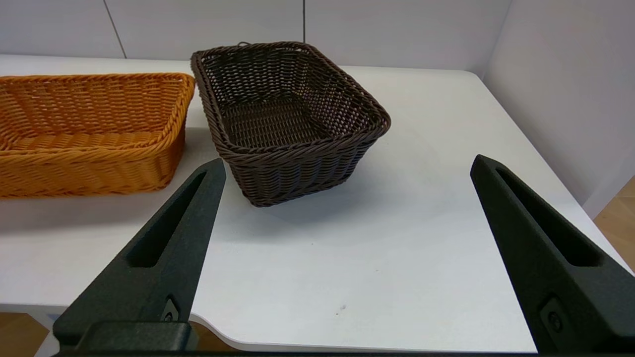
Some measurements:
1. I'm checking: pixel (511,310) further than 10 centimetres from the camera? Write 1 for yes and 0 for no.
1
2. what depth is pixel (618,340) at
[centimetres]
6.3 centimetres or so.
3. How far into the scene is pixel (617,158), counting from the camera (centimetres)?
Looks like 41.5 centimetres.
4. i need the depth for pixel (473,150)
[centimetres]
It's roughly 48.0 centimetres from the lens.
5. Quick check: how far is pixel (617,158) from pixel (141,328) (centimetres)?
roughly 55.6 centimetres
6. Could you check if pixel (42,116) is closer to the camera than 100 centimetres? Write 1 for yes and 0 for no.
1
